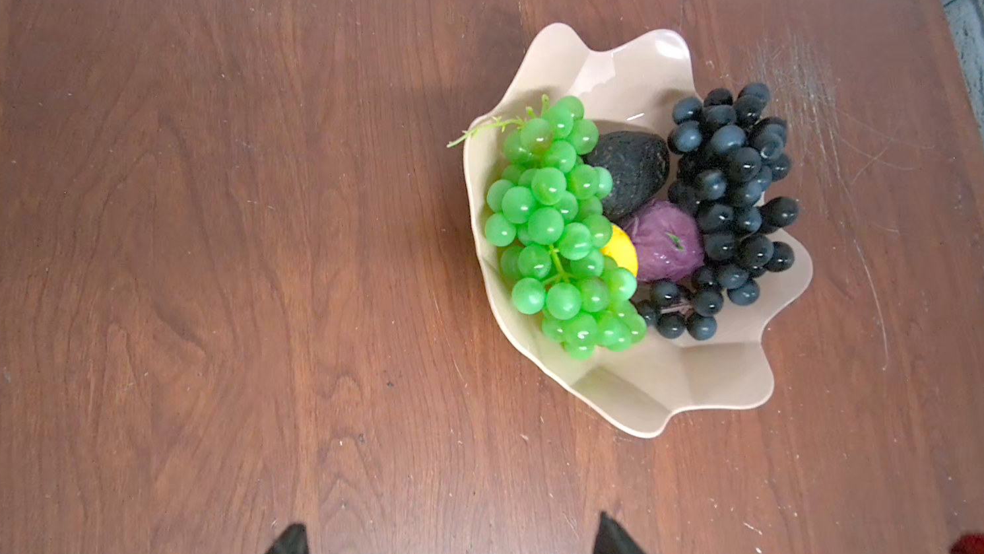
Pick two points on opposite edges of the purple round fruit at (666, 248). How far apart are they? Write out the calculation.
Real size ≈ 5.5 cm
Opposite edges: (652, 199), (676, 282)
Size in pixels = √((676 − 652)² + (282 − 199)²) = 86 px
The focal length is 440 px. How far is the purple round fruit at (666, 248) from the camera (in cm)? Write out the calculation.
Distance from the camera = focal length × real size ÷ size in pixels = 440 × 5.5 ÷ 86 = 28.1 cm
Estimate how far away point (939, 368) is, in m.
0.42
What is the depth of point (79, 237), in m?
0.24
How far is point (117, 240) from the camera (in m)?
0.25
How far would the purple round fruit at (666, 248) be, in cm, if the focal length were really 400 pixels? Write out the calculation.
Distance from the camera = focal length × real size ÷ size in pixels = 400 × 5.5 ÷ 86 = 25.6 cm
